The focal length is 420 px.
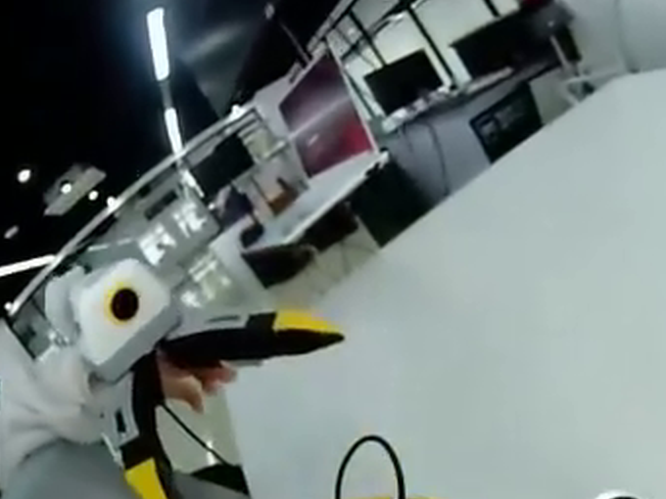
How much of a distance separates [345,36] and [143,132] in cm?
259.1

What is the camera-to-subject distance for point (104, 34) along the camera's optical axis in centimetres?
254.7

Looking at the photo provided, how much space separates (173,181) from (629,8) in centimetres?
483.1

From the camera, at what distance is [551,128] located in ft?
2.481

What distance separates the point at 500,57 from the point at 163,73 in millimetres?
2876

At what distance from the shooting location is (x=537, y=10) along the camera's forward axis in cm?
185.0

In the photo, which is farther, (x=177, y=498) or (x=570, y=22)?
(x=570, y=22)

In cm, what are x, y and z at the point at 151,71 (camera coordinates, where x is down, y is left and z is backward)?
(-170.9, 176.0, -342.3)

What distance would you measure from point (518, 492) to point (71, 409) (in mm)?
333

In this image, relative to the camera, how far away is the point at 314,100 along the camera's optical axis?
2.710 feet

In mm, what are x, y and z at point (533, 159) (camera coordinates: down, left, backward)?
(-164, -339, -643)

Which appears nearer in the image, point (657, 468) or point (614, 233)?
point (657, 468)

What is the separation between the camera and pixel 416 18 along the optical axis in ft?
11.935

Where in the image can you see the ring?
(369, 441)

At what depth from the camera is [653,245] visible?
27.7 centimetres

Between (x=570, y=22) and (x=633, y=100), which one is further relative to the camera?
(x=570, y=22)

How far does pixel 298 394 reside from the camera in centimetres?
43.0

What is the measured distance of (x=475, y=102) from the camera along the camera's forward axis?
6.445 ft
